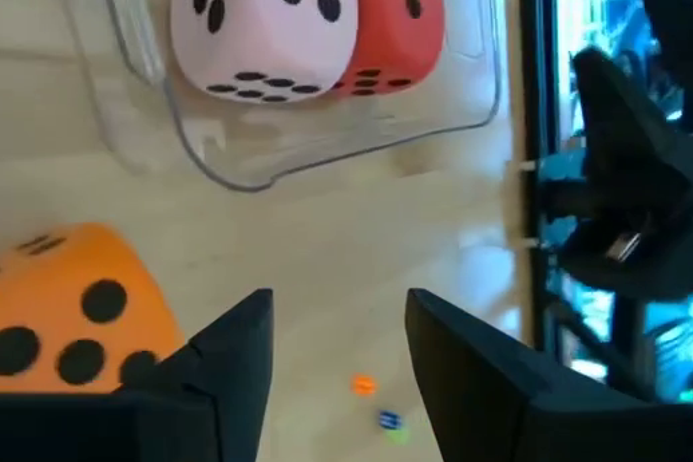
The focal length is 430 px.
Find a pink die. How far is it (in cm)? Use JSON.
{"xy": [262, 38], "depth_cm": 21.8}
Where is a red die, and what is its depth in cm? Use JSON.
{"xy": [403, 22], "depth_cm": 28.5}
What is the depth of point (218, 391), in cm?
6.1
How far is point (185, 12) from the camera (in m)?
0.26
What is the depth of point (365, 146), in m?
0.41
